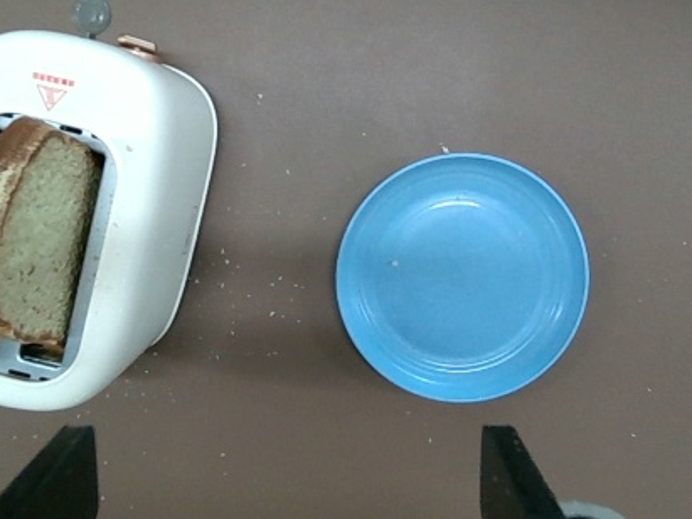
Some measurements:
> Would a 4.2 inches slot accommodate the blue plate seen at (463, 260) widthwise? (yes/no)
no
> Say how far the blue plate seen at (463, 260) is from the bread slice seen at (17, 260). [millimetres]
roughly 339 millimetres
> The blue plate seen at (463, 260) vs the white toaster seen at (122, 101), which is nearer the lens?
the white toaster
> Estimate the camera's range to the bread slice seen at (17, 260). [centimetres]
roughly 30.9 centimetres
